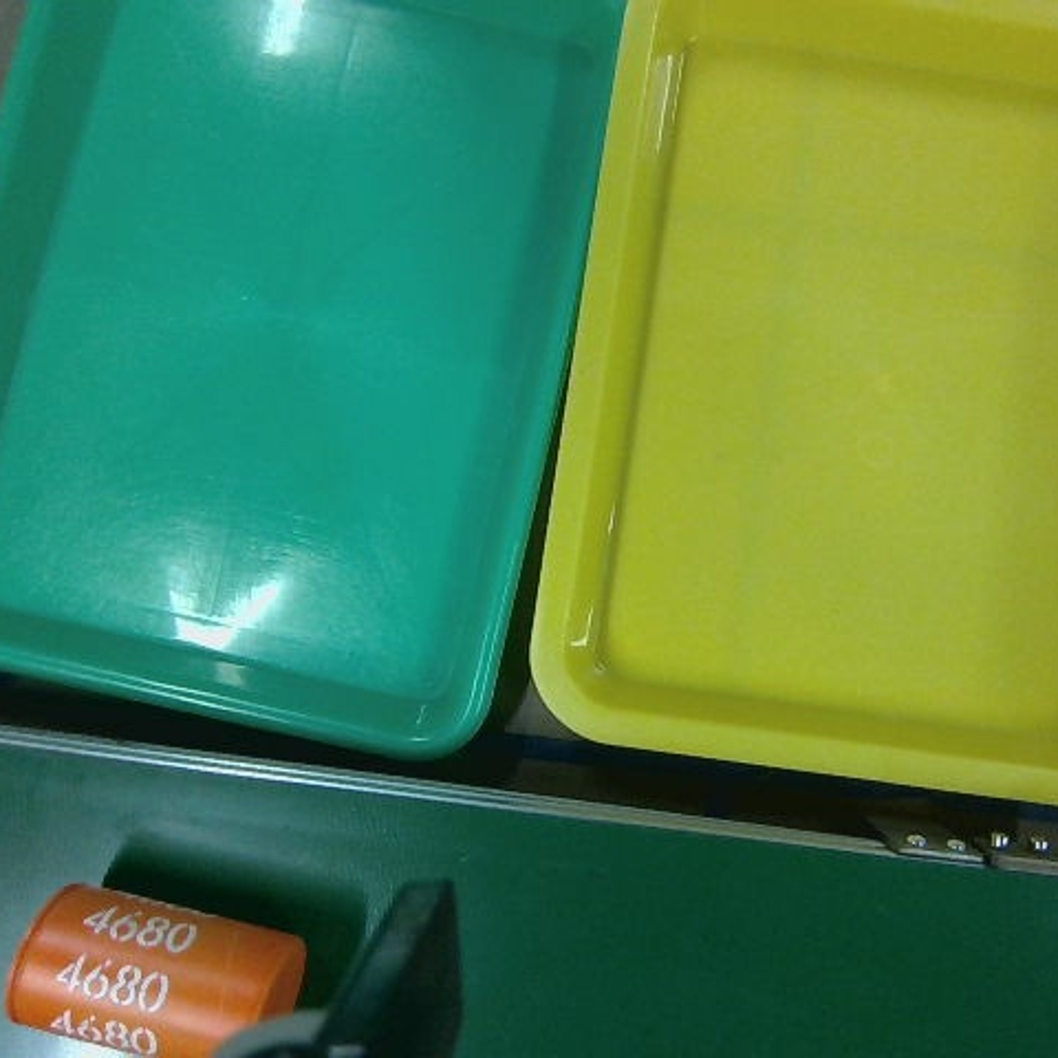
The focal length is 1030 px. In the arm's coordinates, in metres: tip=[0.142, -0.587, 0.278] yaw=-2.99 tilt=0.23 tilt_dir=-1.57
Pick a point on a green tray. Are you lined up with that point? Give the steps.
Green tray: at (281, 230)
Spot straight below the gripper: (698, 749)
Gap right in the image ~ -0.175 m
Gap up in the image ~ 0.223 m
Image right, in the arm's axes = (cos(yaw), sin(yaw)) = (cos(-2.99), sin(-2.99)) = (-0.989, -0.151)
Image up, in the arm's axes = (-sin(yaw), cos(yaw)) = (0.151, -0.989)
Move = gap right * image right + gap up * image up = -0.175 * (-0.989, -0.151) + 0.223 * (0.151, -0.989) = (0.207, -0.194) m
Goal = tip + move = (0.142, -0.587) + (0.207, -0.194) = (0.349, -0.781) m
Length of the move = sqrt(0.207**2 + (-0.194)**2) = 0.284 m
Lined up (within 0.02 m)? 0.284 >= 0.02, so no
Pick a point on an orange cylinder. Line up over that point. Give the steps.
Orange cylinder: at (135, 975)
Spot straight below the gripper: (698, 749)
Gap right in the image ~ -0.191 m
Gap up in the image ~ -0.065 m
Image right, in the arm's axes = (cos(yaw), sin(yaw)) = (cos(-2.99), sin(-2.99)) = (-0.989, -0.151)
Image up, in the arm's axes = (-sin(yaw), cos(yaw)) = (0.151, -0.989)
Move = gap right * image right + gap up * image up = -0.191 * (-0.989, -0.151) + (-0.065) * (0.151, -0.989) = (0.179, 0.093) m
Goal = tip + move = (0.142, -0.587) + (0.179, 0.093) = (0.321, -0.494) m
Length of the move = sqrt(0.179**2 + 0.093**2) = 0.202 m
Lined up before the move (within 0.02 m)? 0.202 >= 0.02, so no
